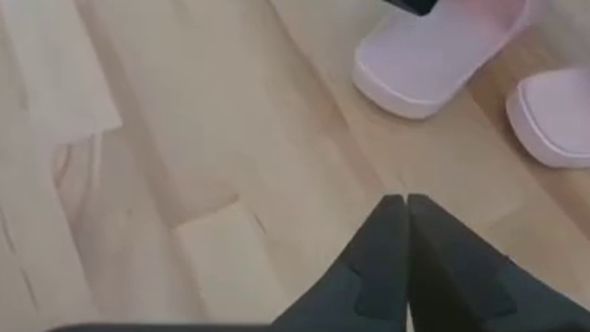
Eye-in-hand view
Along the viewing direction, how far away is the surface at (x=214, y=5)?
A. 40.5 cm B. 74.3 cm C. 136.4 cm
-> A
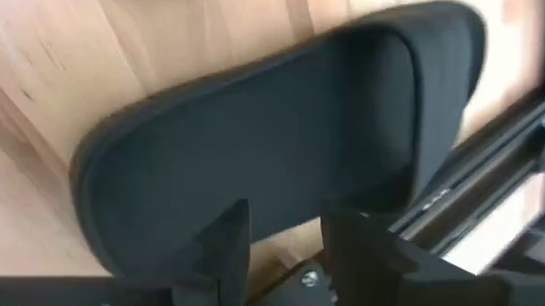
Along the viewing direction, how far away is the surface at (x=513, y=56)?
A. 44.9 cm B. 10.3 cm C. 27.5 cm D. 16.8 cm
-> C
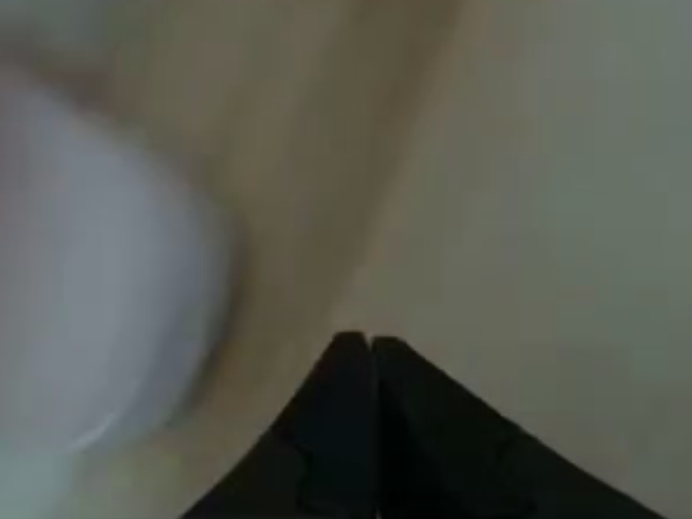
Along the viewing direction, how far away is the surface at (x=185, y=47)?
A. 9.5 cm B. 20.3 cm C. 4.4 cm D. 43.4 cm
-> B
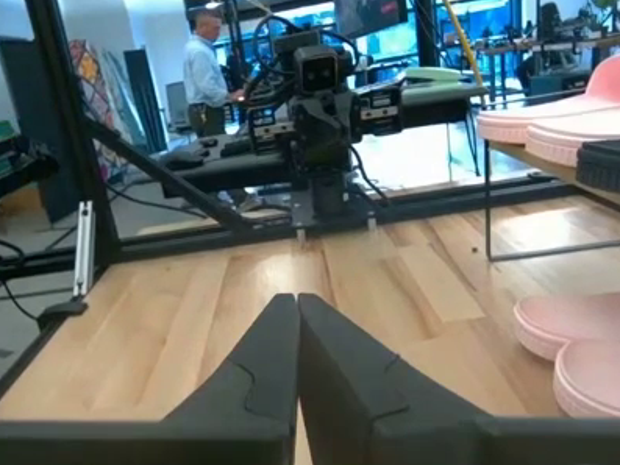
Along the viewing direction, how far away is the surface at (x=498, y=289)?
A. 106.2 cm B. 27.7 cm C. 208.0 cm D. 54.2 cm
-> D
